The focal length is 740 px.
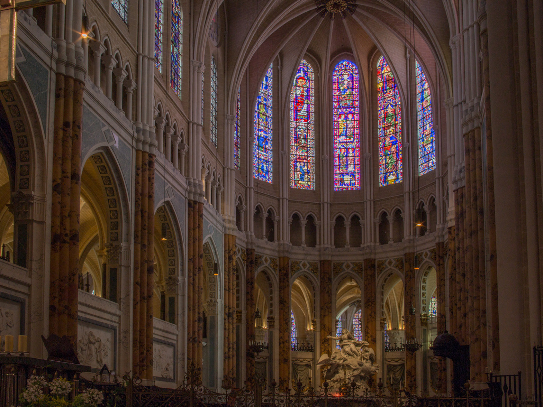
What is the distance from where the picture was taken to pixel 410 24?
33596 mm

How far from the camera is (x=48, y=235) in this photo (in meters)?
15.5

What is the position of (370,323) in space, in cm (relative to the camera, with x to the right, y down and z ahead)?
(470, 571, 3535)

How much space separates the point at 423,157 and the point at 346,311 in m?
17.6

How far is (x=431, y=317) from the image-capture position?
3503 cm

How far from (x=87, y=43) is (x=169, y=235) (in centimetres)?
893

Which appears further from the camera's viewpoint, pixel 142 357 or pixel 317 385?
pixel 317 385

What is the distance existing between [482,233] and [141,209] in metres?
9.61

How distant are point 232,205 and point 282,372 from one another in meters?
8.16

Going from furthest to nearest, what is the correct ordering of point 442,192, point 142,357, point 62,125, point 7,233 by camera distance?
1. point 442,192
2. point 7,233
3. point 142,357
4. point 62,125

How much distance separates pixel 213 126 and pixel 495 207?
20206 millimetres

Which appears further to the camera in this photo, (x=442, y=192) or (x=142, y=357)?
(x=442, y=192)

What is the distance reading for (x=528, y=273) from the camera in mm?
11693

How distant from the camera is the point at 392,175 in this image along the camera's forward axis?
3718 centimetres

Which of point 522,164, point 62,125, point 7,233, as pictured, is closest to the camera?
point 522,164

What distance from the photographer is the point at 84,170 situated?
835 inches

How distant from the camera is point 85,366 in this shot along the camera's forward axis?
9064mm

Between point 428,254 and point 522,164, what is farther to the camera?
point 428,254

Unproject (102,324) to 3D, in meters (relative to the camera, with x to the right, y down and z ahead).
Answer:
(-4.29, 3.07, 18.87)

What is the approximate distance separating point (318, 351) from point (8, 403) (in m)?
29.3

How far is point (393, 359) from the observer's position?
35236 mm

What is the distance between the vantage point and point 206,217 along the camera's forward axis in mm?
29103

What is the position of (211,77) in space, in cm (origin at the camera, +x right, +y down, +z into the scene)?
(-259, -545, 3214)
